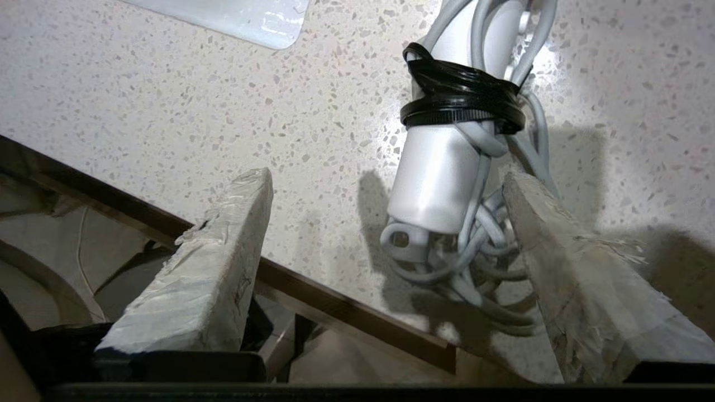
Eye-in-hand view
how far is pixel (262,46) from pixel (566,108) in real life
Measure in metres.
Just about 0.178 metres.

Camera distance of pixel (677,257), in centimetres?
Roughly 16.9 centimetres.

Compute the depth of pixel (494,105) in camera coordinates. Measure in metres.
It's about 0.137 metres away.

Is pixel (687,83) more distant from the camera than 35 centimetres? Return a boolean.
False

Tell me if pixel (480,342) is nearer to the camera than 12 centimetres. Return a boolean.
False

